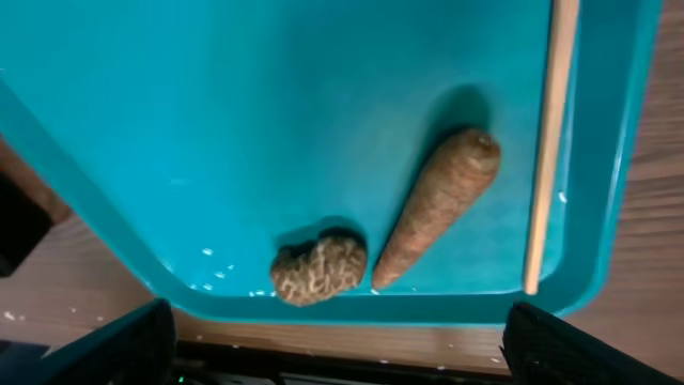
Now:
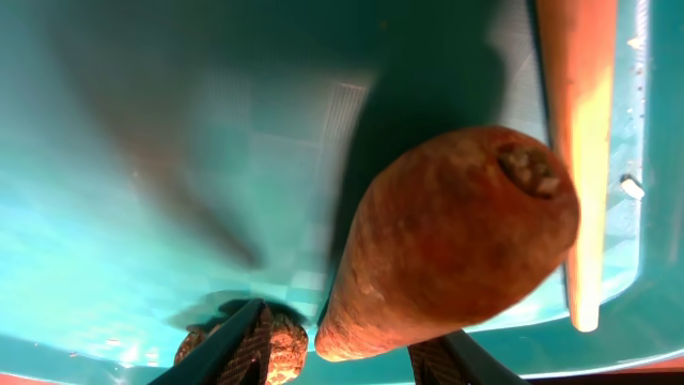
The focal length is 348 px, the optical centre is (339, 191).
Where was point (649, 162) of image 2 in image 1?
[568, 185]
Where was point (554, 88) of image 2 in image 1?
[539, 141]
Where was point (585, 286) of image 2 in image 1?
[535, 254]
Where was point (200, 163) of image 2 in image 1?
[389, 135]
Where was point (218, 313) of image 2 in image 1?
[313, 239]
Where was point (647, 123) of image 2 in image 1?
[568, 166]
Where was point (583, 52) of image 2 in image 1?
[549, 130]
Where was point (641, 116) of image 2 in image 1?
[567, 162]
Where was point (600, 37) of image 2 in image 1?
[555, 127]
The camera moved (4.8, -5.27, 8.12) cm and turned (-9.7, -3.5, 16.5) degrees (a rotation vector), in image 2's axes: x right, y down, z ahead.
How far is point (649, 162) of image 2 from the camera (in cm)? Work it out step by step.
In image 1: (568, 185)
Lens distortion: small
Without the rotation = (568, 185) rotated by (9.7, 3.5, -16.5) degrees = (587, 51)
Parallax in y = 51 - 162 = -111 px
Pixels from centre = 51 - 191 = -140 px
Depth = (focal length * move down - pixels from centre * move ahead) / parallax = (348 * (-5.27) - (-140) * 8.12) / (-111) = (-1833.96 - (-1136.8)) / (-111) = -697.16 / (-111) = 6.3 cm
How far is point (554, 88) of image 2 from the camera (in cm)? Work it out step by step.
In image 1: (539, 141)
Lens distortion: small
Without the rotation = (539, 141) rotated by (9.7, 3.5, -16.5) degrees = (547, 12)
Parallax in y = 12 - 88 = -76 px
Pixels from centre = 12 - 191 = -179 px
Depth = (focal length * move down - pixels from centre * move ahead) / parallax = (348 * (-5.27) - (-179) * 8.12) / (-76) = (-1833.96 - (-1453.48)) / (-76) = -380.48 / (-76) = 5.0 cm
